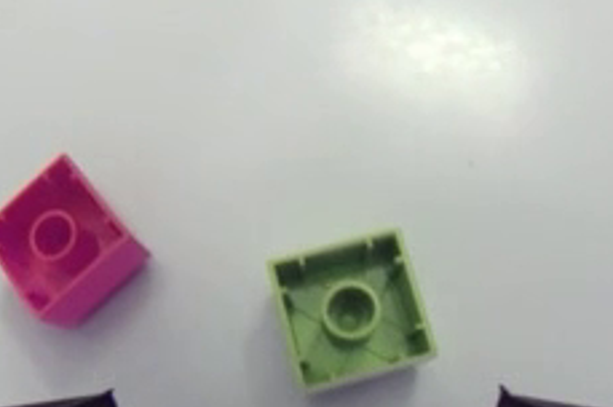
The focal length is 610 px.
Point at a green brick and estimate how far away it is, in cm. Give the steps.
Pixel: (357, 325)
Edges: (335, 244), (368, 376)
Apparent size = sqrt((368 - 335)^2 + (376 - 244)^2) = 136 px
Real size: about 3.2 cm
Depth = focal length * real size / apparent size = 610 * 3.2 / 136 = 14.4 cm
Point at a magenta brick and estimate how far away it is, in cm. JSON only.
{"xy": [70, 253], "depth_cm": 14.3}
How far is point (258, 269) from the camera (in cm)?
16.1
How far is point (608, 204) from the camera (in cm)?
16.2
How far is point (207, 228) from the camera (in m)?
0.165
